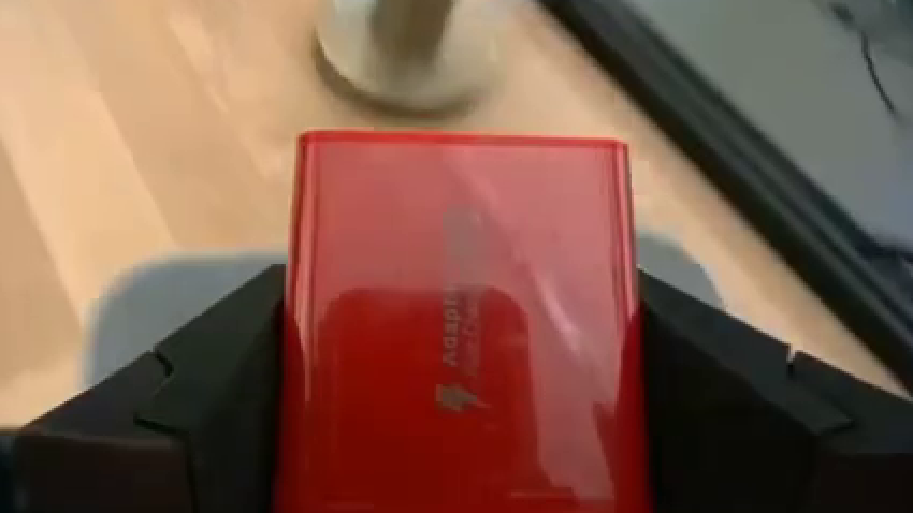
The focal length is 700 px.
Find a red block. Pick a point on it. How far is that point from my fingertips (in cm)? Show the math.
Where the fingertips would meet: pixel (444, 297), depth ≈ 10.9 cm
Red block: pixel (462, 344), depth ≈ 8.2 cm
Forward = object depth − fingertip depth = 8.2 − 10.9 = -2.7 cm
Right of the fingertips ≈ 0.0 cm
Down from the fingertips ≈ 0.1 cm
Straight-line distance = √(forward² + right² + down²) = √((-2.7)² + 0.0² + 0.1²) = 2.7 cm
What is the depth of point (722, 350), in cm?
7.3
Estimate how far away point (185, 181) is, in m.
0.310
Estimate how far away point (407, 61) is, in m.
0.354
